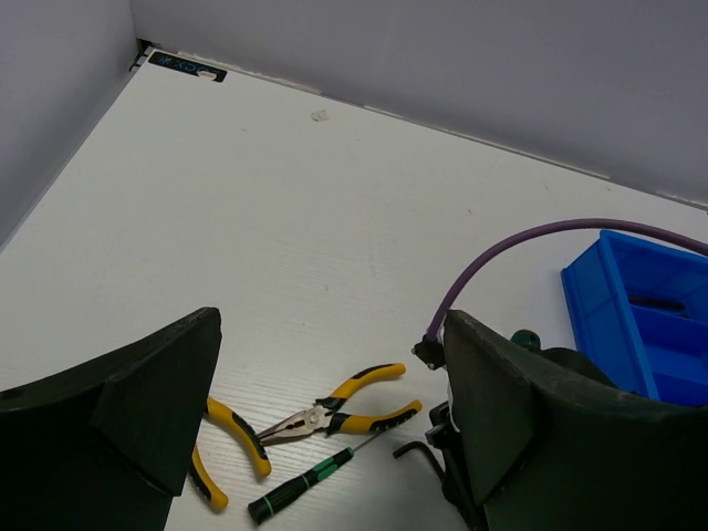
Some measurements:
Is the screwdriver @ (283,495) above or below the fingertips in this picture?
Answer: In the picture, the screwdriver @ (283,495) is below the fingertips.
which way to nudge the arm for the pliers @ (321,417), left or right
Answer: Left!
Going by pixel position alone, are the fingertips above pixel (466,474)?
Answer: Yes.
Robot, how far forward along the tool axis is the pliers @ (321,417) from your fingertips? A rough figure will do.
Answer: 6 cm from the fingertips.
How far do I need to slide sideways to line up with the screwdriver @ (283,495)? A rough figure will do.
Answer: 4 cm to the left, more or less.
